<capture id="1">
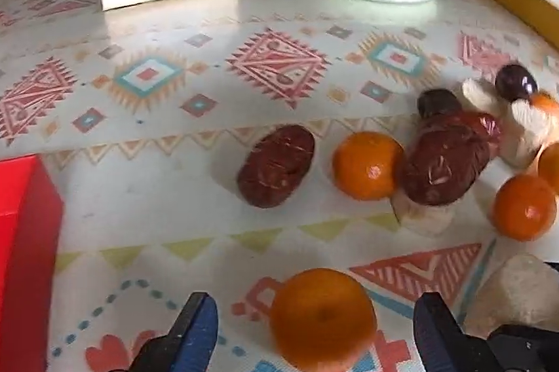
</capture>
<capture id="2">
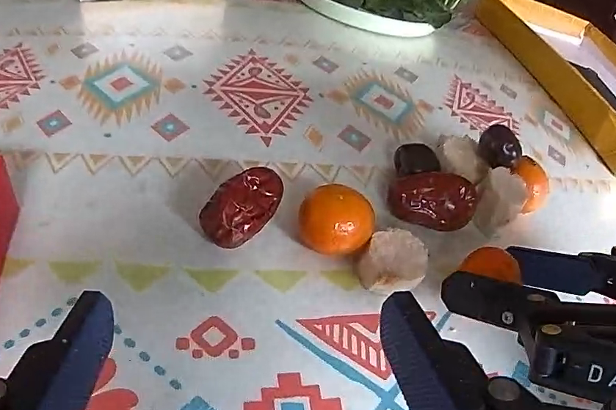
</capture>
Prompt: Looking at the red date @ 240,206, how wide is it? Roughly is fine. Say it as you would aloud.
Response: three centimetres

